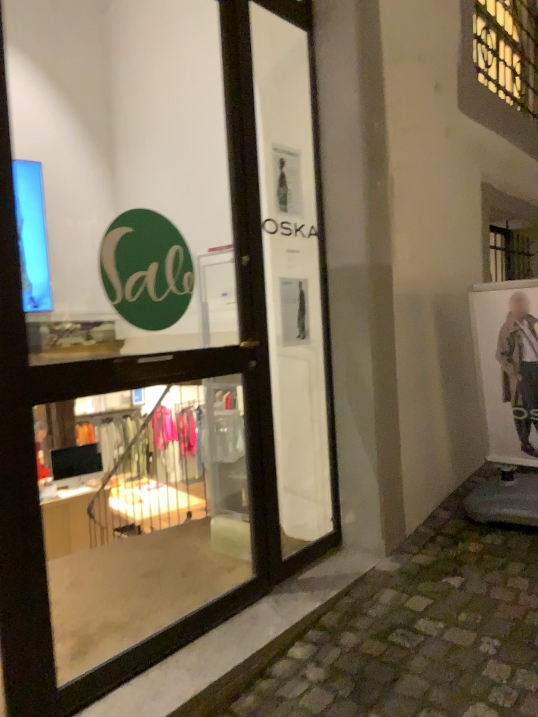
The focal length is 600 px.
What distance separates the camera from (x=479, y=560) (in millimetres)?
2516

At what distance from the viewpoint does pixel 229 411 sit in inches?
132

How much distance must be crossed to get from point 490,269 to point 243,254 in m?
2.34

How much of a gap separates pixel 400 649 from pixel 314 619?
1.15ft

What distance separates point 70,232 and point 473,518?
11.4 feet

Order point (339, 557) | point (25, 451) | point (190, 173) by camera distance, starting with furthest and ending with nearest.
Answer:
point (190, 173), point (339, 557), point (25, 451)

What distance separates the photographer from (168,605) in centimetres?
239

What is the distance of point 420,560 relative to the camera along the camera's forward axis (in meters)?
2.58

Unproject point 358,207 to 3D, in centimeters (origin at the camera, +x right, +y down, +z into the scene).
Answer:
(40, -62, 261)

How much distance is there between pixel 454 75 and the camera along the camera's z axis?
11.0 feet

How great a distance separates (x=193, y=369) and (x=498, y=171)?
2874mm

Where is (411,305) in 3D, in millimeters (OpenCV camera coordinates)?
(705, -222, 2938)

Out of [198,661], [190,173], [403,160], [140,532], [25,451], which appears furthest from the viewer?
[190,173]

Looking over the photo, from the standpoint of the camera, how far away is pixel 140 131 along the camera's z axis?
14.7 ft

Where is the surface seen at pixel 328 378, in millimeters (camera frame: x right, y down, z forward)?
(277, 127, 2770)

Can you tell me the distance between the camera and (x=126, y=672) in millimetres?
1828

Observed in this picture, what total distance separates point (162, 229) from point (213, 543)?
166cm

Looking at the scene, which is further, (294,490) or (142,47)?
(142,47)

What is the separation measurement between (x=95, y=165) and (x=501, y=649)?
429 cm

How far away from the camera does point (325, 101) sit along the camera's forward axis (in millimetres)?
2699

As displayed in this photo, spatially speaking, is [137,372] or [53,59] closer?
[137,372]

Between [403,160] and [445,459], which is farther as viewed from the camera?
[445,459]

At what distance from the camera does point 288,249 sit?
117 inches
